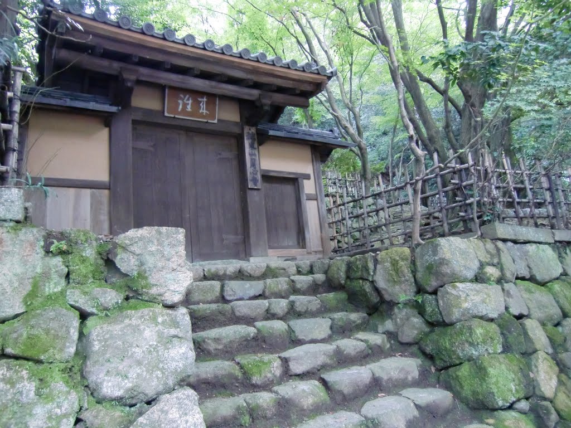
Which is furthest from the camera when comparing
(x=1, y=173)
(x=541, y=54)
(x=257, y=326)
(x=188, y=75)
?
(x=541, y=54)

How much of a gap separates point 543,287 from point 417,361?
2216 millimetres

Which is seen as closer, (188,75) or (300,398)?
(300,398)

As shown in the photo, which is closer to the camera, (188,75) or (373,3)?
(188,75)

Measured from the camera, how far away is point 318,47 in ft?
46.1

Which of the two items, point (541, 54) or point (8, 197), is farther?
point (541, 54)

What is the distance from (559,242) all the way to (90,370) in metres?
5.98

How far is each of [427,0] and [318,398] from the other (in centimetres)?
1142

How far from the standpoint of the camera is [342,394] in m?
3.60

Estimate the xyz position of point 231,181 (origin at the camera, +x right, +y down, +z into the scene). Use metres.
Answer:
(-0.92, -0.54, 6.97)

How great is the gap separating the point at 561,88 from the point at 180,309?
7442mm

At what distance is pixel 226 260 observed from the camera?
6.46 m

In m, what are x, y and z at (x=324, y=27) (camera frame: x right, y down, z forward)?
(1.00, -4.85, 10.66)

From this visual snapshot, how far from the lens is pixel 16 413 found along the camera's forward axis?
221 centimetres

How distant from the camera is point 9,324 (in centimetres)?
237

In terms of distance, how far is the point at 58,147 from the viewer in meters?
5.61

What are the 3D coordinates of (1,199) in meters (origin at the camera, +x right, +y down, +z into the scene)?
(-1.70, -0.08, 2.46)

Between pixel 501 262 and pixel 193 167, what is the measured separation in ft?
15.2

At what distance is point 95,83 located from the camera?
629 cm

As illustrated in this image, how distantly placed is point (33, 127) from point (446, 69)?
691 centimetres

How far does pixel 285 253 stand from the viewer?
23.5 ft

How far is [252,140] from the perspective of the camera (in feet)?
23.0

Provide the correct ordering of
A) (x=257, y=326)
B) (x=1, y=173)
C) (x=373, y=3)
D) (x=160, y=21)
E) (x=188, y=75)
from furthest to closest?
(x=160, y=21) > (x=373, y=3) > (x=188, y=75) > (x=257, y=326) > (x=1, y=173)
